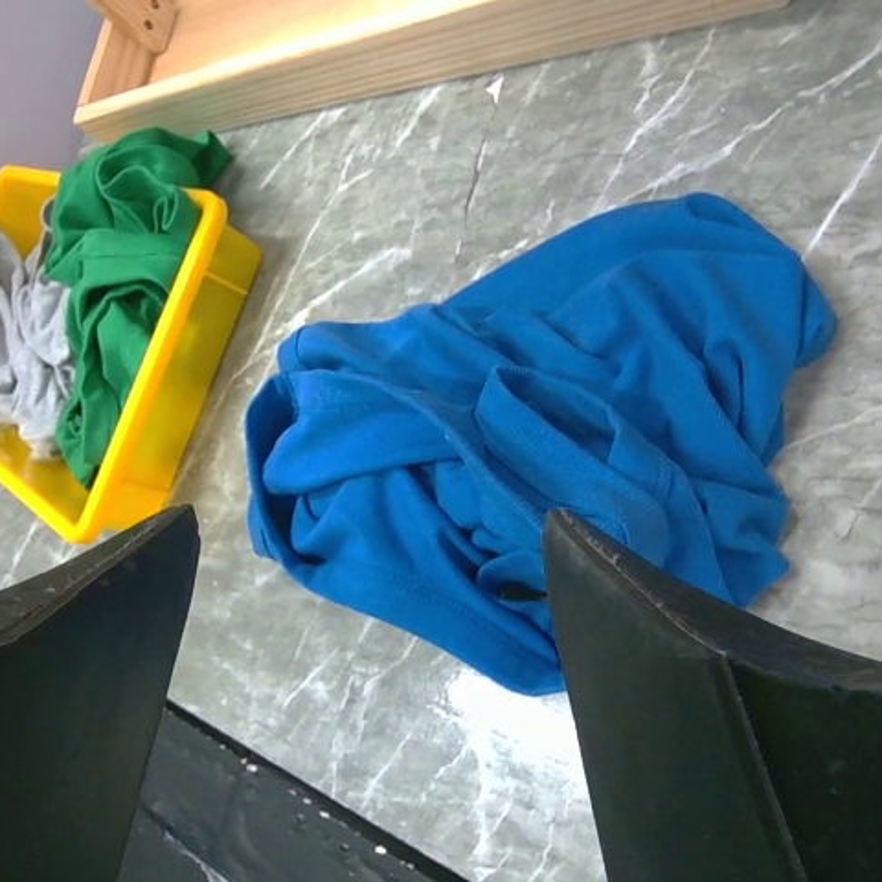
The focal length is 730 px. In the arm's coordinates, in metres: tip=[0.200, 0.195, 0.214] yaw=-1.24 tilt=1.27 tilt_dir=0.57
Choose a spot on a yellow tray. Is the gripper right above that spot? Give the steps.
Yellow tray: pixel (135, 478)
Going straight down, the gripper lands at: (677, 600)
Error right in the image ≈ -0.330 m
Error up in the image ≈ 0.094 m
Image right, in the arm's axes = (cos(yaw), sin(yaw)) = (cos(-1.24), sin(-1.24)) = (0.325, -0.946)
Image up, in the arm's axes = (-sin(yaw), cos(yaw)) = (0.946, 0.325)
Move = error right × image right + error up × image up = -0.330 × (0.325, -0.946) + 0.094 × (0.946, 0.325) = (-0.018, 0.343) m
New position = tip + move = (0.200, 0.195) + (-0.018, 0.343) = (0.182, 0.538) m
Length of the move = √((-0.018)² + 0.343²) = 0.343 m
Lined up (within 0.02 m)? 0.343 ≥ 0.02, so no
